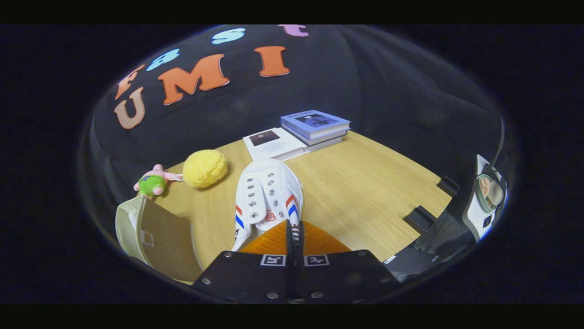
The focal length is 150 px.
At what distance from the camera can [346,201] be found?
11.78 inches

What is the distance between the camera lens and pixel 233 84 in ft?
1.89

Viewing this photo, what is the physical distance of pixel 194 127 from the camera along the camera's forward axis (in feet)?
2.05

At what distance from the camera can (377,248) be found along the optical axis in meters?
0.20

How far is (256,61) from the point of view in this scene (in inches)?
20.84

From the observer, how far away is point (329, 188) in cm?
33.6

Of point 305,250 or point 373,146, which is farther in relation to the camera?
point 373,146

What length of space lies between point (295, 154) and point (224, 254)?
0.42 meters

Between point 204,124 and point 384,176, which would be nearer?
point 384,176

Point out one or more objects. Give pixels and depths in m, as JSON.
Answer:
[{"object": "white shoe", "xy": [268, 194], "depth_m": 0.167}]

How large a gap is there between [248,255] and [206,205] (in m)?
0.34

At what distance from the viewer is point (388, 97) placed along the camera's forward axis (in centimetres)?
66.0

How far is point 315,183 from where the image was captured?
1.170 ft

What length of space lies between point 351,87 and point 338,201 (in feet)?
2.93

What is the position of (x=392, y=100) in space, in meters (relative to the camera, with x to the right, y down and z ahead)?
(0.549, -0.462, 0.648)

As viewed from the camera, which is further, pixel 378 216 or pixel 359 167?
pixel 359 167

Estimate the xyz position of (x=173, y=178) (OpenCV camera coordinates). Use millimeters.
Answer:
(-497, 37, 447)

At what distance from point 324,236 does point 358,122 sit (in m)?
1.08
